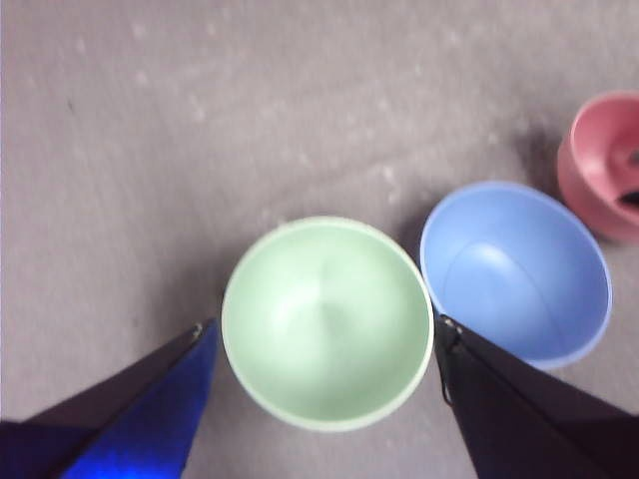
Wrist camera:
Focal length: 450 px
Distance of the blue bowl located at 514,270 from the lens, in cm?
41.6
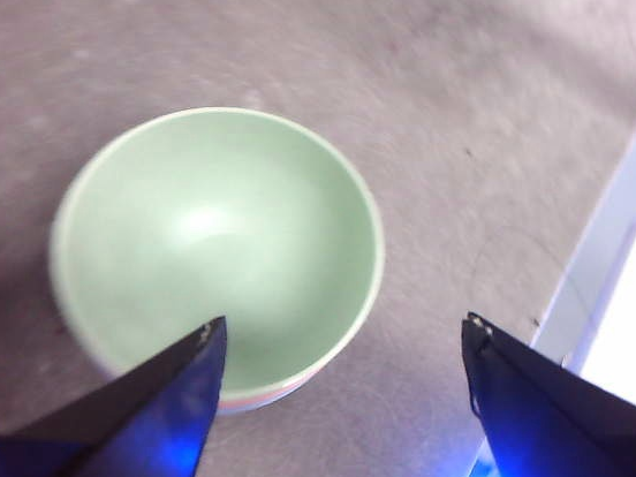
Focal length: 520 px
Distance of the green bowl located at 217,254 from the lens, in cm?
34.3
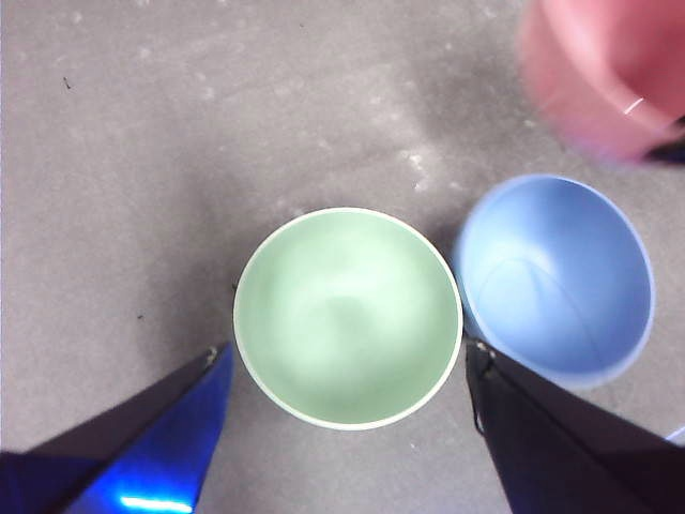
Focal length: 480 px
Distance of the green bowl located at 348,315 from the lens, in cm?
39.1
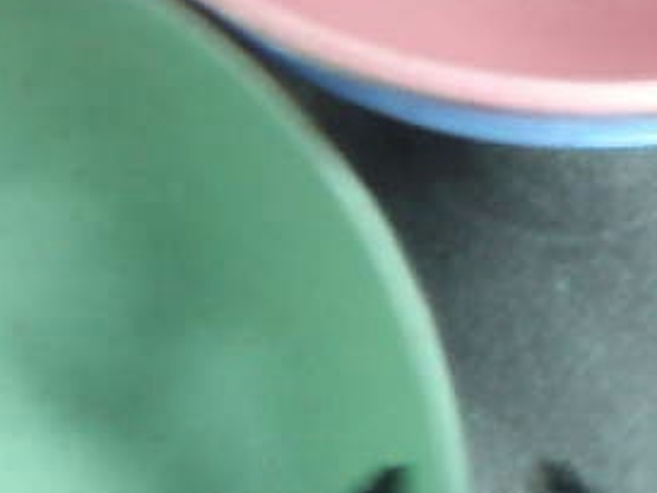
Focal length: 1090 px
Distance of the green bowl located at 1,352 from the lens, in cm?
20.6
